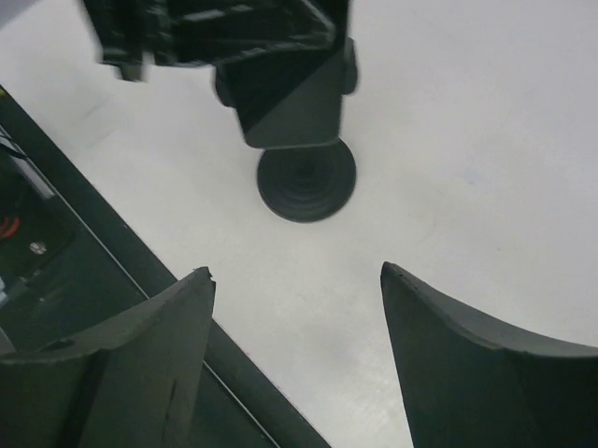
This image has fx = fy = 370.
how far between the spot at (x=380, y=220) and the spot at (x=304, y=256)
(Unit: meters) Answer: About 0.092 meters
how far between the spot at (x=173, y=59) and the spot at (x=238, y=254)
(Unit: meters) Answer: About 0.252 meters
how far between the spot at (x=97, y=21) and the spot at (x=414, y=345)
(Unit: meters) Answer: About 0.163 meters
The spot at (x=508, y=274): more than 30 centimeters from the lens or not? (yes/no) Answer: Yes
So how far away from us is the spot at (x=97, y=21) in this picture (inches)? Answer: About 5.5 inches
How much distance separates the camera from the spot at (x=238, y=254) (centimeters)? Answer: About 39.3 centimeters
